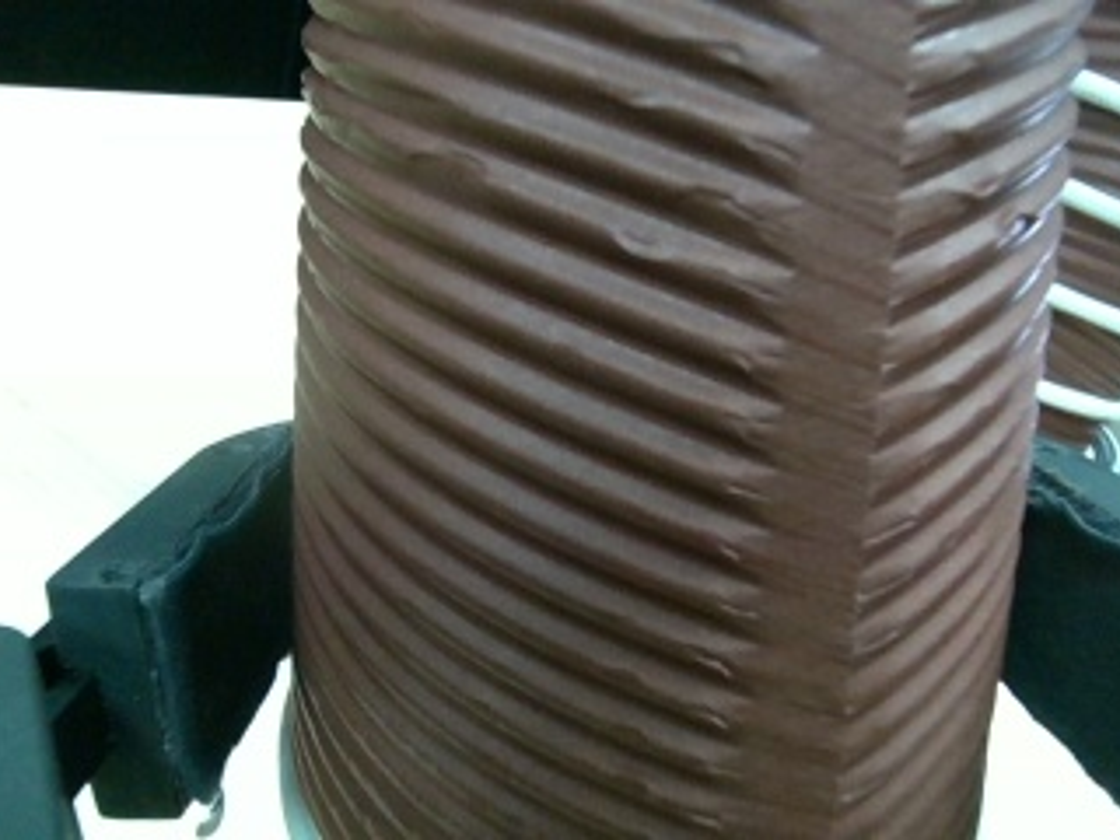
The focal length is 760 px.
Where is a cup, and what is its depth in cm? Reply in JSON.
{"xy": [659, 435], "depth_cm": 5.1}
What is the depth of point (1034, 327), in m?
0.060
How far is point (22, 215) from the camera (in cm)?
33.2
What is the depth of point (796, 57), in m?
0.045
